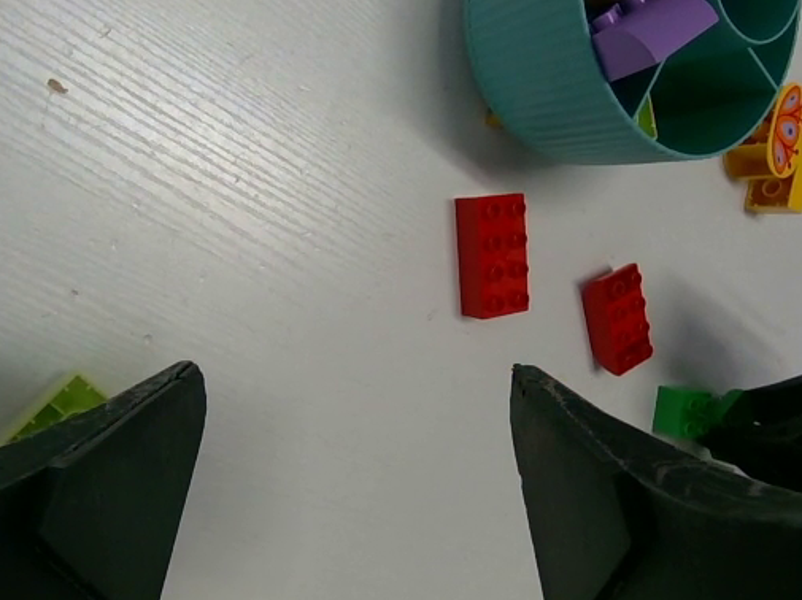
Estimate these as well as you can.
Which direction and how far sideways to align the fingertips with the lime green lego at pixel (77, 397)? A rough figure will do.
=> 4 inches to the left
I need the distance from the fingertips to the red lego at pixel (493, 221). A rough figure will do.
=> 8 inches
Camera-to-lime green lego at pixel (77, 397) range? A rough figure will do.
=> 9 inches
